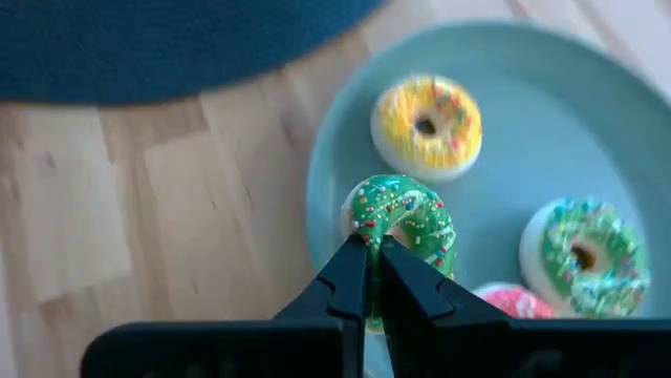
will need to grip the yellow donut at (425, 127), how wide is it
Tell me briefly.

Roughly 0.05 m.

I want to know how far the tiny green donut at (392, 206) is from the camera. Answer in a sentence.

Its depth is about 0.11 m.

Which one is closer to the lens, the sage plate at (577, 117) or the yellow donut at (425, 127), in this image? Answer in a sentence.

The yellow donut is the nearer one.

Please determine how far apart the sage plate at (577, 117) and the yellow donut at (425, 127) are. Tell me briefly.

About 0.09 m.

